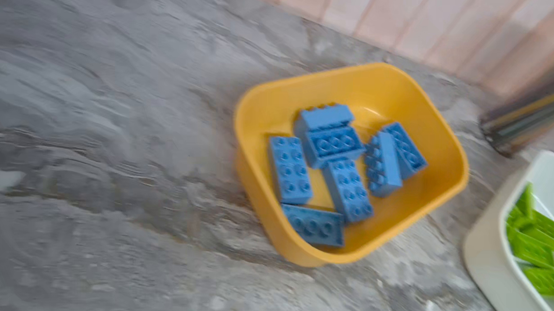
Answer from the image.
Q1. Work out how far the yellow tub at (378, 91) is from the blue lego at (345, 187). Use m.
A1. 0.142 m

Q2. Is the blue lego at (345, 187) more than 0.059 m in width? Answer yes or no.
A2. No

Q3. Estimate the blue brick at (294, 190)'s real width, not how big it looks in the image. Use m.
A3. 0.032 m

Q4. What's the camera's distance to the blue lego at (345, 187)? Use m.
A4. 0.313 m

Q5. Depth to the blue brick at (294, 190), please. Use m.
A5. 0.282 m

